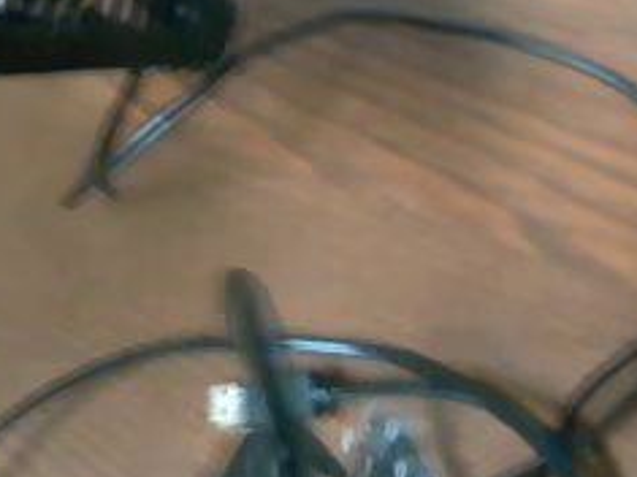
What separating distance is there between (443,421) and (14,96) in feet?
0.847

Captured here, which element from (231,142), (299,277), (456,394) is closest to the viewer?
(456,394)

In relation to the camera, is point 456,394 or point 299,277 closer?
point 456,394

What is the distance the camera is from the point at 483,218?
0.299 m

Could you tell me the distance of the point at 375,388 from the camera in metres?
0.282

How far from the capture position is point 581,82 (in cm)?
31.4

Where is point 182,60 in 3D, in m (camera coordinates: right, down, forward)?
(-0.031, -0.041, 0.198)

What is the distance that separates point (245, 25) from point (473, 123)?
0.120 m

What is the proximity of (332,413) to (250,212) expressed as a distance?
3.41 inches

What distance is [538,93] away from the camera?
0.317 m

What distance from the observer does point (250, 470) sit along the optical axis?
85mm

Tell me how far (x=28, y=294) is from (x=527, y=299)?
192 mm

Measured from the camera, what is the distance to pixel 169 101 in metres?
0.374

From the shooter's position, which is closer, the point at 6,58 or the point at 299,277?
the point at 6,58

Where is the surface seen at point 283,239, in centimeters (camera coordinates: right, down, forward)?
(-1.3, 0.0, 32.0)

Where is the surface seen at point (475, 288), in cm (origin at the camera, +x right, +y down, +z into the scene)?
(5.1, 1.6, 28.8)

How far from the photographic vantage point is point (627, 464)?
247 mm

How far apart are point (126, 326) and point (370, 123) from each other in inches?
4.67

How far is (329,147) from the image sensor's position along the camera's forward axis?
13.16 inches

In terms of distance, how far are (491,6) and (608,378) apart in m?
0.158

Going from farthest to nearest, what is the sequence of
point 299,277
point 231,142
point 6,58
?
point 231,142, point 299,277, point 6,58

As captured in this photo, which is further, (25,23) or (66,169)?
(66,169)

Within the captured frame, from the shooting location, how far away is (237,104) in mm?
361
